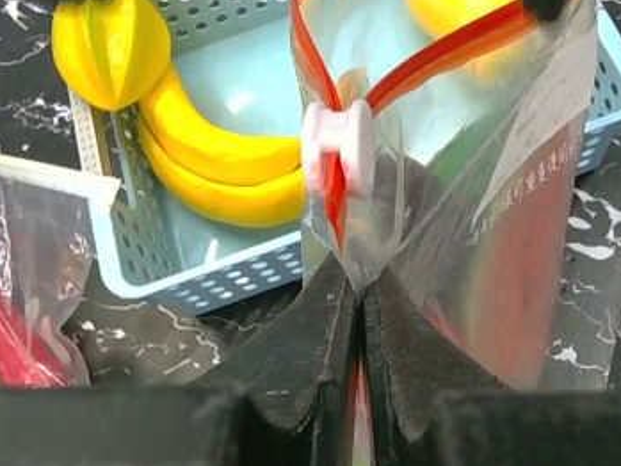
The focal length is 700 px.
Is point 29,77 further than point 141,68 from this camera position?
Yes

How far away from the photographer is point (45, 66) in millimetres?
530

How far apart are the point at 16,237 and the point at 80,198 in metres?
0.064

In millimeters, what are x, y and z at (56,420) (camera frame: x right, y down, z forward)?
(-12, 9, 34)

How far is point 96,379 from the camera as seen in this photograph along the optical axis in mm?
437

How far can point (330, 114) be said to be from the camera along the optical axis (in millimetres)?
111

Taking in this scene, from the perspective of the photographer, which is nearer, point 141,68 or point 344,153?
point 344,153

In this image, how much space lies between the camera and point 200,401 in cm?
3.6

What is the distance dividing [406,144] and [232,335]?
307 millimetres

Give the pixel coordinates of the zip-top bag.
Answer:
[488,230]

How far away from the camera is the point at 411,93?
133mm

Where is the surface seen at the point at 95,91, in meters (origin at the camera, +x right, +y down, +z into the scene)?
(-0.116, -0.077, 0.384)

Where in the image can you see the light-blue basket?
(203, 265)

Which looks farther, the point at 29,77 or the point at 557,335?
the point at 29,77

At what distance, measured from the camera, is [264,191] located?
1.301 feet

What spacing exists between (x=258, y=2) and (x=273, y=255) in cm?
20.7

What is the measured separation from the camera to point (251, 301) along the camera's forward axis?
43.2 cm

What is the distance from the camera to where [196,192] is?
0.408m

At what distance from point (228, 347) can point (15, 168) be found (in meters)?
0.162
